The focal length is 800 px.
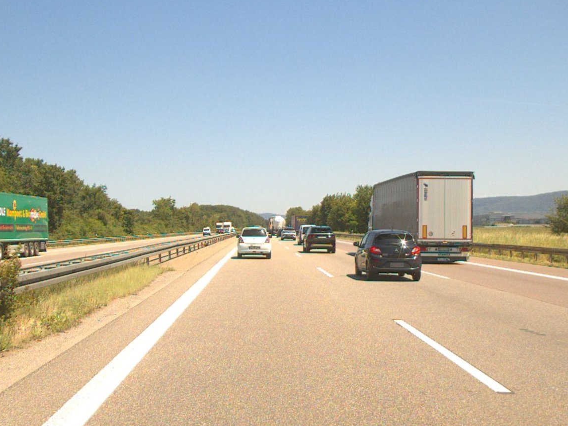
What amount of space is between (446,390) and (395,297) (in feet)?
34.1

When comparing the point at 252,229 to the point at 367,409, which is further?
the point at 252,229

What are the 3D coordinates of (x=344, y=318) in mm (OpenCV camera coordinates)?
(1030, 1726, 13756)

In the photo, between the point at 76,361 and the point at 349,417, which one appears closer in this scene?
the point at 349,417

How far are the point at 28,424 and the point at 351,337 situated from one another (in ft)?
19.4

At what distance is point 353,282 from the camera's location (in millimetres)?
23019

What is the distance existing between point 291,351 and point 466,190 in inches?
1056

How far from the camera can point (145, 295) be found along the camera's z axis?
723 inches

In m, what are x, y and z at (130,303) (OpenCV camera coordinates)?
(-3.13, 1.76, 16.30)

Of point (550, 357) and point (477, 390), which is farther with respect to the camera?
point (550, 357)

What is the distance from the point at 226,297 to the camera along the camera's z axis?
17.7m

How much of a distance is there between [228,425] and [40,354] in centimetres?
431

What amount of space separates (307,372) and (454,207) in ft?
91.7

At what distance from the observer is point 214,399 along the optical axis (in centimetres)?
715

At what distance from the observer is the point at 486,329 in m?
12.4

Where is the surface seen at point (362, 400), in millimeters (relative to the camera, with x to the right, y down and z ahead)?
(701, 1603, 7177)

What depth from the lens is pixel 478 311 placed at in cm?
1525

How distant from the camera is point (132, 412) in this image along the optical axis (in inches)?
260

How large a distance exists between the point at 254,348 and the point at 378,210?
38.0 meters

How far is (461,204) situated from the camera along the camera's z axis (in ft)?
116

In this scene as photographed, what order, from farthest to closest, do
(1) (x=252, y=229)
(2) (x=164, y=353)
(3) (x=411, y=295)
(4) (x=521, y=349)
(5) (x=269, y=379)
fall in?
(1) (x=252, y=229), (3) (x=411, y=295), (4) (x=521, y=349), (2) (x=164, y=353), (5) (x=269, y=379)

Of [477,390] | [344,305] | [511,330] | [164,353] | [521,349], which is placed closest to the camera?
[477,390]

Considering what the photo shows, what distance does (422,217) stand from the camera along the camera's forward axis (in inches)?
1382
